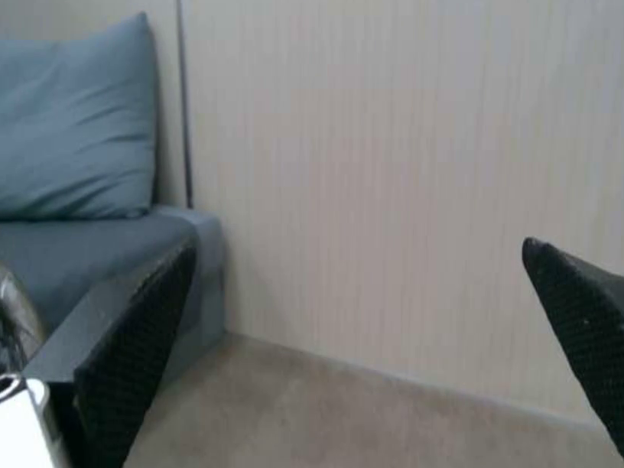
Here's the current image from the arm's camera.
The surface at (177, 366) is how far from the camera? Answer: 930 mm.
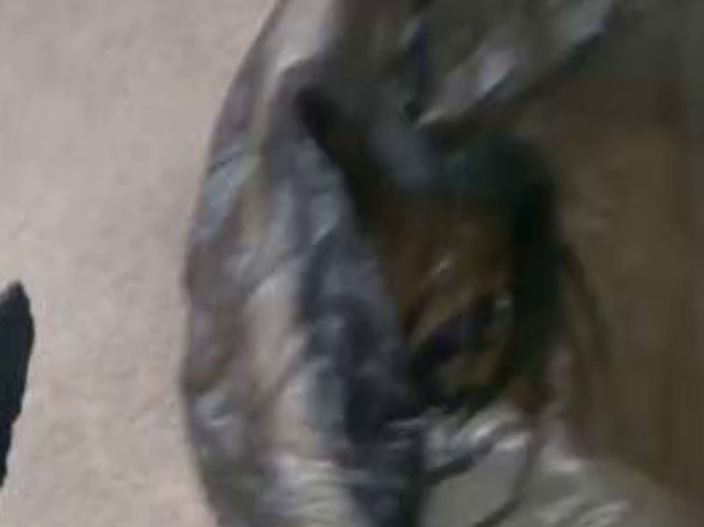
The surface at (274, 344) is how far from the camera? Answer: 165 mm.
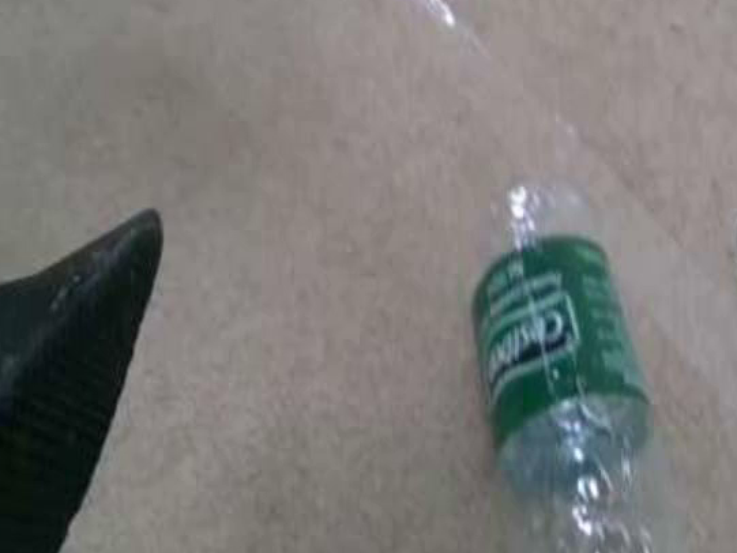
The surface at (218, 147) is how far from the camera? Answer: 346 mm.
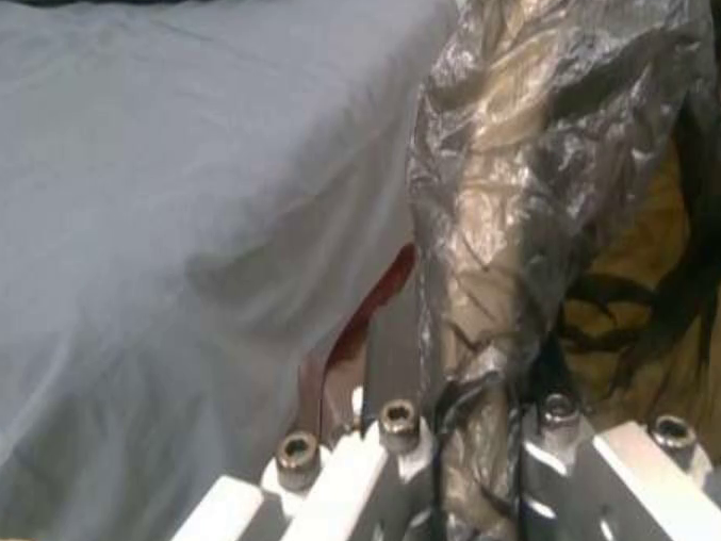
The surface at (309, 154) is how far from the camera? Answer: 487 mm.
